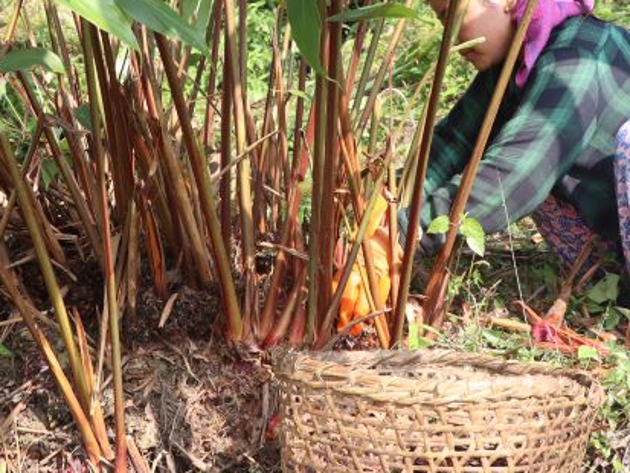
Guess how far the large wicker basket at [432, 446] is from the lens. Report lengths in meters. Roughly is fine.

2.4 metres

Calculate the distance from the woman wearing pink headscarf at [612, 141] to the large wicker basket at [432, 446]. Report lengths in meters. Roughly is fine.

0.8 metres

